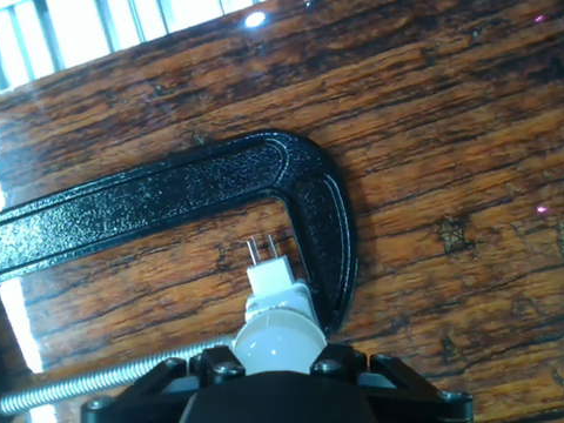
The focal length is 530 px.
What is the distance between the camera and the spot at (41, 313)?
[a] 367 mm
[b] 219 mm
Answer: [a] 367 mm
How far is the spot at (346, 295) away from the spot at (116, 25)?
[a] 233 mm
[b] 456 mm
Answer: [a] 233 mm
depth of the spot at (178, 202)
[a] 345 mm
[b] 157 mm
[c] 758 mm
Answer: [a] 345 mm
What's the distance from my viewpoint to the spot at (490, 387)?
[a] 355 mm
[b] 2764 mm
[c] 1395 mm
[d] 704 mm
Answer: [a] 355 mm
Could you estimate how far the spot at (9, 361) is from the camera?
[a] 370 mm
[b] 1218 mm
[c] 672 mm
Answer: [a] 370 mm
